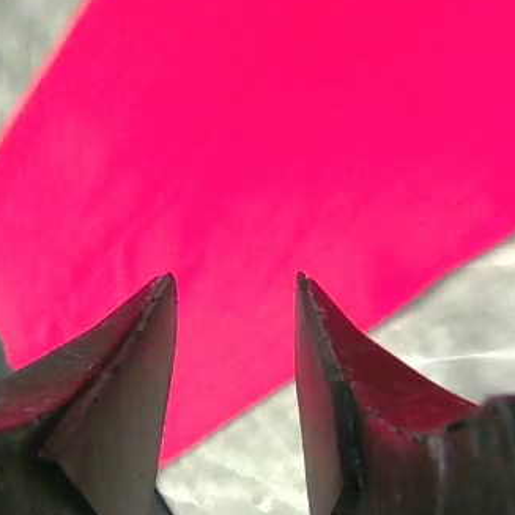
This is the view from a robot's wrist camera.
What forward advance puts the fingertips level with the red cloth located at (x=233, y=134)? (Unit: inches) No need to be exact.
5 inches

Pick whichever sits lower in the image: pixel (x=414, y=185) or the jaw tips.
the jaw tips

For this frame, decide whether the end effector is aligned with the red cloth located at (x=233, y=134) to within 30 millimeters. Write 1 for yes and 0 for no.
0

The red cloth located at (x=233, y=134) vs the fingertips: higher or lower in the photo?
higher

